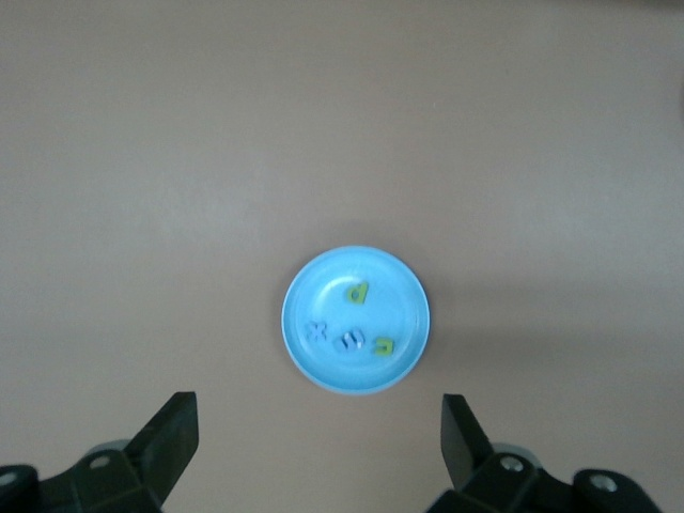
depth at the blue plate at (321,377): 567 millimeters
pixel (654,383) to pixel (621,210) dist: 252 millimeters
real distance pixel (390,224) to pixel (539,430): 363 millimeters
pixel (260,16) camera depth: 566 millimeters
